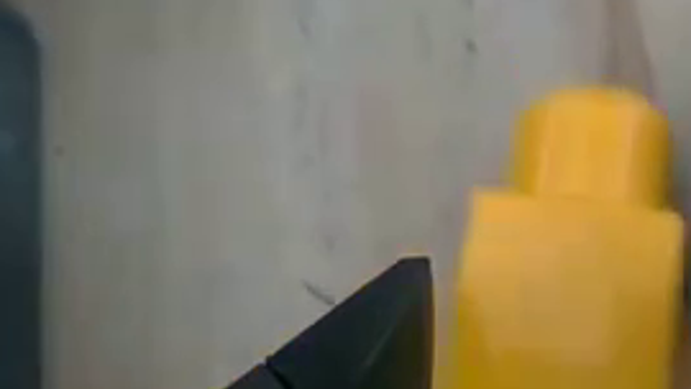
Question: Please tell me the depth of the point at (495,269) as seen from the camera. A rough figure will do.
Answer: 0.11 meters

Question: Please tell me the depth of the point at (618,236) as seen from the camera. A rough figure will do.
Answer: 0.11 meters

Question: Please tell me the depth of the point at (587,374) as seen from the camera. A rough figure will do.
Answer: 0.11 meters

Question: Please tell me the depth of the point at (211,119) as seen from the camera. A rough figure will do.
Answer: 0.17 meters

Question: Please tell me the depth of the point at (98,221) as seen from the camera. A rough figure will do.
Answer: 0.17 meters

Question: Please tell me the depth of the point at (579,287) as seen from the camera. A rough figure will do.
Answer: 0.11 meters

